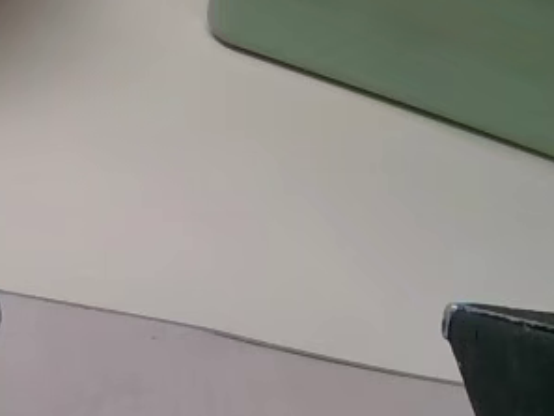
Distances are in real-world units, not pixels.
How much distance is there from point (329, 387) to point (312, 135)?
5.18 inches

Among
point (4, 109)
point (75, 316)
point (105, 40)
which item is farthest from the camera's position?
point (105, 40)

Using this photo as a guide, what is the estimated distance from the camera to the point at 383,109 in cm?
33.4

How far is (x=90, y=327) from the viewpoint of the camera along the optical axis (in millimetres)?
188

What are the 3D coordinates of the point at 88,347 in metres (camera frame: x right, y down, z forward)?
(-0.048, 0.036, 0.182)

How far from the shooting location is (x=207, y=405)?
180mm

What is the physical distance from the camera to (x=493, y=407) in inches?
3.72

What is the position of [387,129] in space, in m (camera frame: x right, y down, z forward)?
(0.045, -0.032, 0.324)

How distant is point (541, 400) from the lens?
0.084m

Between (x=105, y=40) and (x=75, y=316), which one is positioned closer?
(x=75, y=316)

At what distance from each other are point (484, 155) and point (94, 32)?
174 mm

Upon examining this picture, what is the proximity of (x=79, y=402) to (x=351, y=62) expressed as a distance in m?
0.204

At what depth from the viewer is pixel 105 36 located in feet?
1.021

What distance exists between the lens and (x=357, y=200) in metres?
0.279

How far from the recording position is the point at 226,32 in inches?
12.87

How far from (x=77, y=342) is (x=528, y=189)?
0.213 meters

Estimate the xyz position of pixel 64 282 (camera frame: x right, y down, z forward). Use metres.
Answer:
(-0.058, 0.020, 0.197)

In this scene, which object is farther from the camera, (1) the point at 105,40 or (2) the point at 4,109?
(1) the point at 105,40

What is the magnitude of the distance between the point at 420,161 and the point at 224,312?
139mm

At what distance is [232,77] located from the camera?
317 millimetres

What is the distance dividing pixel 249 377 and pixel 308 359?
0.77 inches

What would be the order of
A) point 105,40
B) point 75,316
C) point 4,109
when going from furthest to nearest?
point 105,40, point 4,109, point 75,316

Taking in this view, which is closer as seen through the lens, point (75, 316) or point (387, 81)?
point (75, 316)
